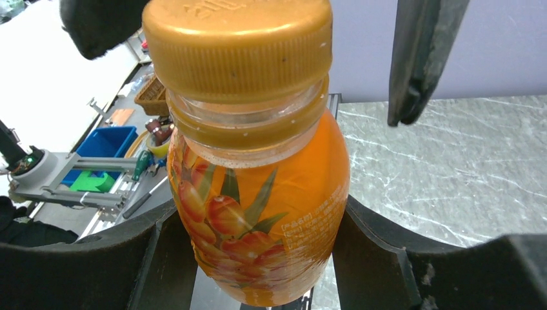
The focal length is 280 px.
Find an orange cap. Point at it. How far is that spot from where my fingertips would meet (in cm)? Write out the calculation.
Where the fingertips would meet: at (267, 189), depth ≈ 14.9 cm
Orange cap: at (242, 51), depth ≈ 4.8 cm
Forward = object depth - fingertip depth = 4.8 - 14.9 = -10.1 cm
Right of the fingertips ≈ -0.1 cm
Down from the fingertips ≈ -3.6 cm
Distance = √(forward² + right² + down²) = √((-10.1)² + (-0.1)² + (-3.6)²) = 10.7 cm
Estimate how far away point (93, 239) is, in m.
0.076
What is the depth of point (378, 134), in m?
0.664
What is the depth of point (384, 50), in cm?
65.5
